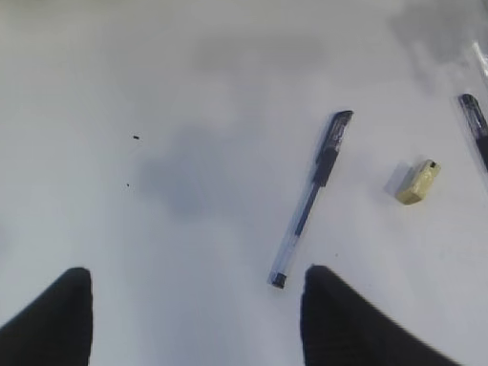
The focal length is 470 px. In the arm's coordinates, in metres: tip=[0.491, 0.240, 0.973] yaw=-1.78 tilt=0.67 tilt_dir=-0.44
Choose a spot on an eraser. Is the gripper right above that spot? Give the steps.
Eraser: pixel (418, 181)
Where the gripper would land: (138, 306)
Offset right in the picture ≈ 0.201 m
Offset up in the picture ≈ 0.091 m
Picture right, in the arm's axes = (cos(yaw), sin(yaw)) = (cos(-1.78), sin(-1.78)) = (-0.208, -0.978)
Picture up, in the arm's axes = (-sin(yaw), cos(yaw)) = (0.978, -0.208)
Move = offset right * picture right + offset up * picture up = 0.201 * (-0.208, -0.978) + 0.091 * (0.978, -0.208) = (0.047, -0.216) m
New position = tip + move = (0.491, 0.240) + (0.047, -0.216) = (0.538, 0.024) m
Distance to move = sqrt(0.047^2 + (-0.216)^2) = 0.221 m
Lined up (within 0.02 m)? 0.221 >= 0.02, so no
